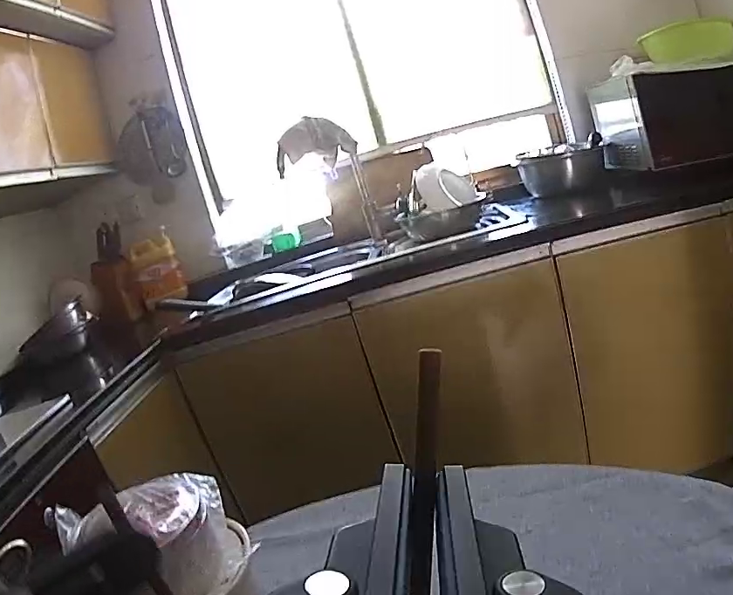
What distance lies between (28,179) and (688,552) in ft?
4.738

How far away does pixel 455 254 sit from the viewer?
104.2 centimetres

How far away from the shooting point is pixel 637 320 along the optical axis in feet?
3.414

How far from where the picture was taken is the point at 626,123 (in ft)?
3.958

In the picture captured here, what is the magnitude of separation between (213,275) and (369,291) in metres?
0.767

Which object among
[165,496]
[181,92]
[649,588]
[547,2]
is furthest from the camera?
[181,92]

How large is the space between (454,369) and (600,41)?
1.144m

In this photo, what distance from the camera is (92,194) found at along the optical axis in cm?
161.2

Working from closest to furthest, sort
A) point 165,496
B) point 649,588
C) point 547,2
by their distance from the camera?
point 649,588 < point 165,496 < point 547,2

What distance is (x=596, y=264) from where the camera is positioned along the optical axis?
1021 millimetres

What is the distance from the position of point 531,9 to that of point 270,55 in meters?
0.825

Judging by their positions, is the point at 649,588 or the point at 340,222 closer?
the point at 649,588

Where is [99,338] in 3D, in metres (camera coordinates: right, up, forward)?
(-0.800, -0.107, 1.457)

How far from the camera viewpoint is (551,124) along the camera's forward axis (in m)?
1.560

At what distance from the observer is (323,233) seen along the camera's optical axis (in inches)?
65.53

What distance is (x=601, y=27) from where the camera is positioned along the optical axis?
4.614 ft

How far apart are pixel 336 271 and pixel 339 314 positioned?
0.380 feet

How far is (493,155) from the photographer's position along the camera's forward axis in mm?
1598

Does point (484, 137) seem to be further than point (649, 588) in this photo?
Yes

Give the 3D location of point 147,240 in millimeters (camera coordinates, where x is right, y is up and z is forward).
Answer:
(-710, 192, 1628)

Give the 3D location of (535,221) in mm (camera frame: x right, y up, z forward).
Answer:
(353, 165, 1085)

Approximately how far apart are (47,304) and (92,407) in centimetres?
88.2

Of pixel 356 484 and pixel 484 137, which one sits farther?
pixel 484 137
